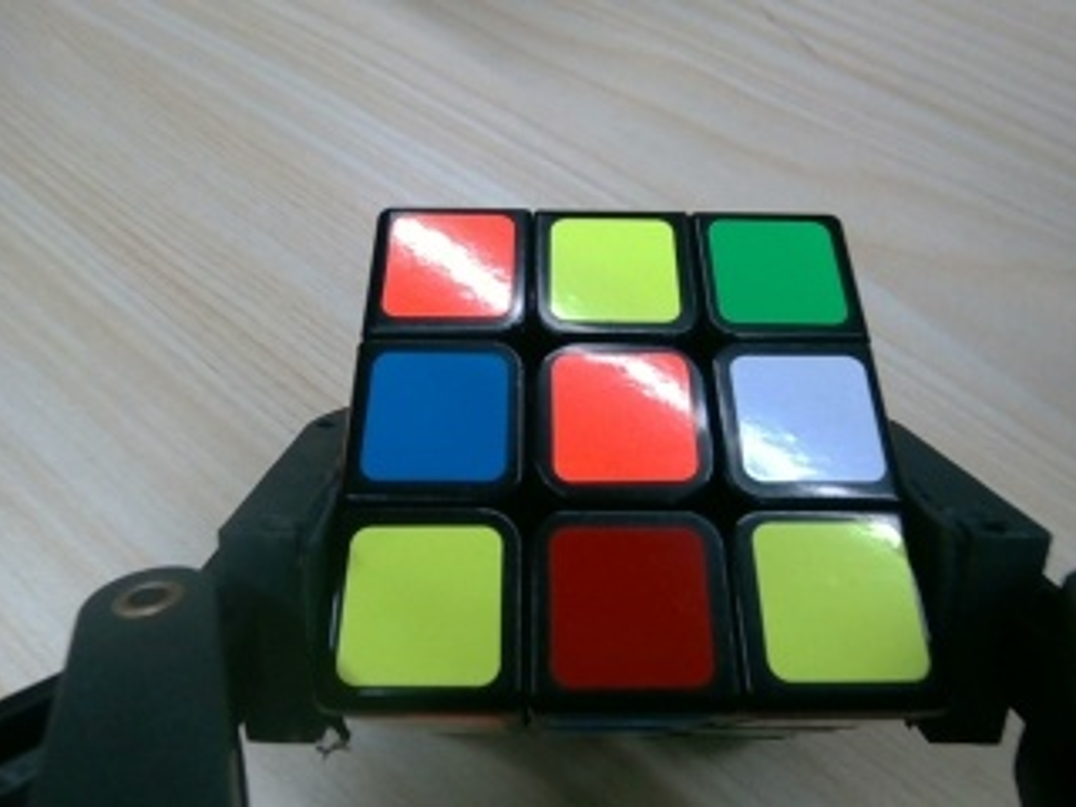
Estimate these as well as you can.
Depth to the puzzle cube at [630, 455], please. 6.8 cm
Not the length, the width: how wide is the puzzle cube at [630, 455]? 5.1 cm
